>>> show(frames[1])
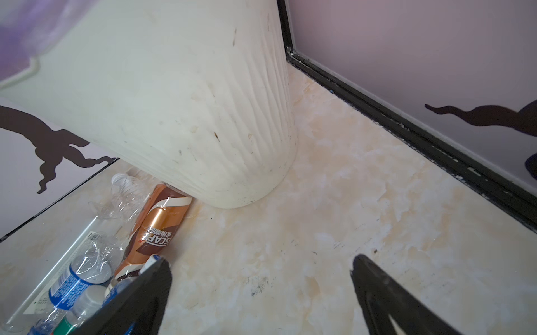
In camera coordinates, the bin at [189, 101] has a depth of 0.131 meters.
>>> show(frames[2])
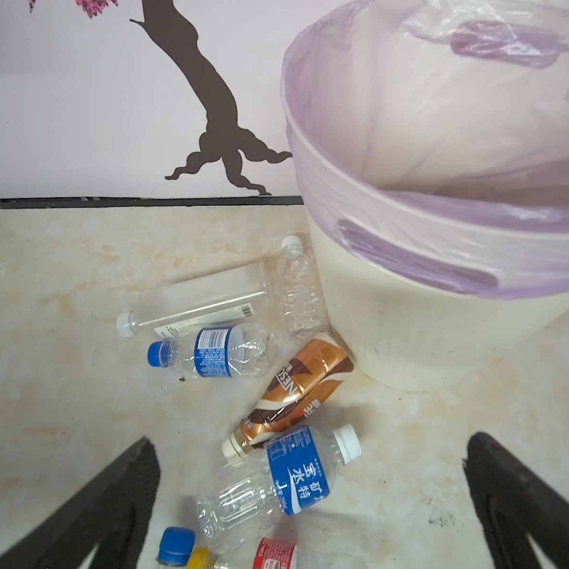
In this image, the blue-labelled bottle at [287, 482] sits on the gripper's left.
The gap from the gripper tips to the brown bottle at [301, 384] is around 0.256 meters.
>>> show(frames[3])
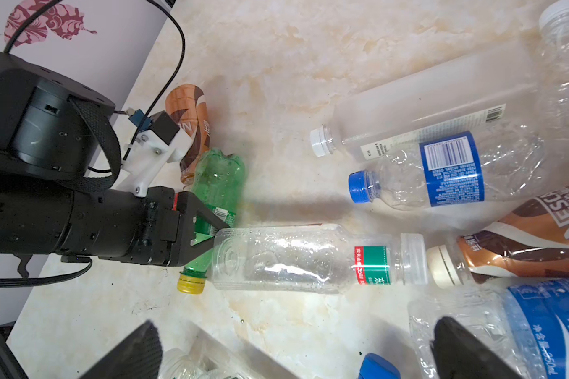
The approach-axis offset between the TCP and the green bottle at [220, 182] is 0.249 meters.
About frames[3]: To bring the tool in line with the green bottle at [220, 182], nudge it left.
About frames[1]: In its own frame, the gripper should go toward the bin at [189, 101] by 0.048 meters left and 0.062 meters up.
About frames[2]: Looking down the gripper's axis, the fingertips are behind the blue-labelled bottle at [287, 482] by 0.117 meters.
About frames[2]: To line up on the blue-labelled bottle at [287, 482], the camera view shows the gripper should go down.
